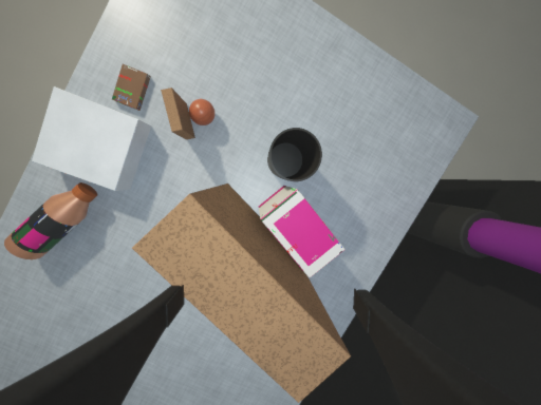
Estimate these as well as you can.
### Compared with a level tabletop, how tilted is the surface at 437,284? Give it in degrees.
90 deg

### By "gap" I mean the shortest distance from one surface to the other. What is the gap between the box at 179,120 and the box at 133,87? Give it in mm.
53 mm

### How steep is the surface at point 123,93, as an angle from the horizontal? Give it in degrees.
0 deg

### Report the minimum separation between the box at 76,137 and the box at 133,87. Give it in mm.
15 mm

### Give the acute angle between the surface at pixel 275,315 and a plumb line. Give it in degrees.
90 deg

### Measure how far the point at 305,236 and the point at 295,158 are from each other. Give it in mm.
164 mm

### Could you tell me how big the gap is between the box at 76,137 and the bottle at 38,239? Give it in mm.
10 mm

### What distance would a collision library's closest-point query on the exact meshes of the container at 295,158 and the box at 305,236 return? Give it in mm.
8 mm

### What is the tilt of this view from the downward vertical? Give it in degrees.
8 deg

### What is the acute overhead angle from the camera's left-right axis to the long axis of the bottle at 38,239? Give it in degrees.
42 deg

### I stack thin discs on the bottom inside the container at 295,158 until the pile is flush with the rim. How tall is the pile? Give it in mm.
99 mm

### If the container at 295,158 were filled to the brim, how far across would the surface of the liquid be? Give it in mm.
65 mm

